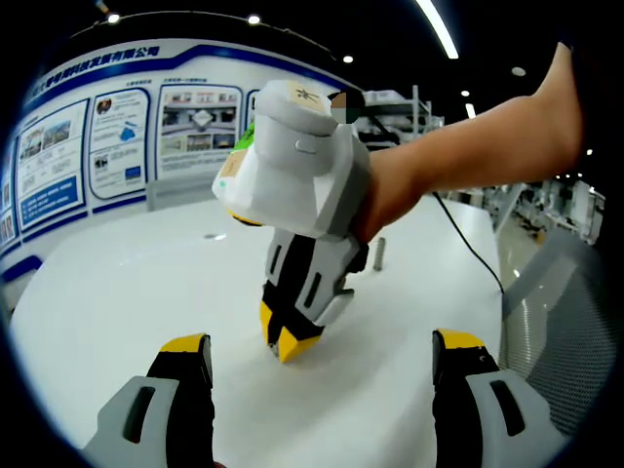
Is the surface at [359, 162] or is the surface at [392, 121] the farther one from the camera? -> the surface at [392, 121]
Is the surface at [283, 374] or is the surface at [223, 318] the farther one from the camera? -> the surface at [223, 318]
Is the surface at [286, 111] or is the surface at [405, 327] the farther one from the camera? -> the surface at [405, 327]
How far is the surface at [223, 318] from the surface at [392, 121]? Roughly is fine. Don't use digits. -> two hundred eighty-six centimetres
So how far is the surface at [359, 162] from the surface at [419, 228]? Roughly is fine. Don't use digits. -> fifty-nine centimetres
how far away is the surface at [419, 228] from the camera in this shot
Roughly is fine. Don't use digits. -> sixty centimetres
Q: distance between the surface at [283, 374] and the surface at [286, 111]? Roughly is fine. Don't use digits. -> nineteen centimetres
